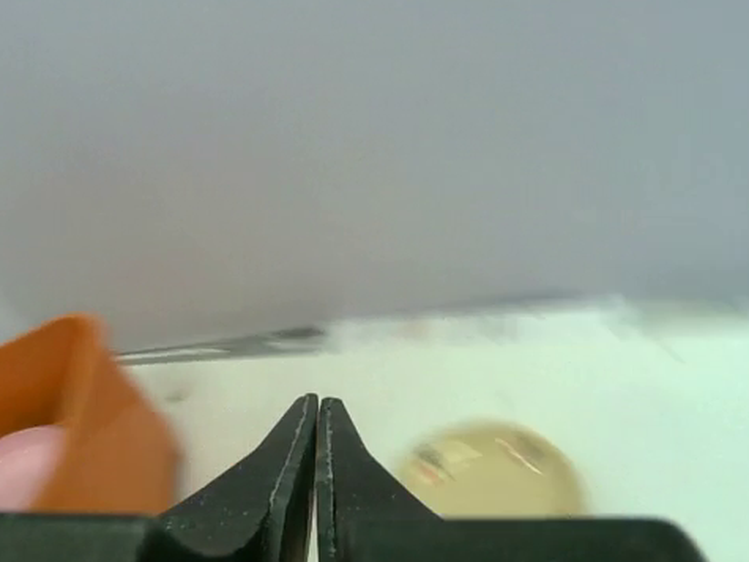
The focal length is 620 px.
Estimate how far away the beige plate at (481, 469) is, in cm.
47.6
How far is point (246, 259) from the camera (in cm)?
67.2
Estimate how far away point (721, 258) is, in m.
0.491
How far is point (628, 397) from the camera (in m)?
0.469
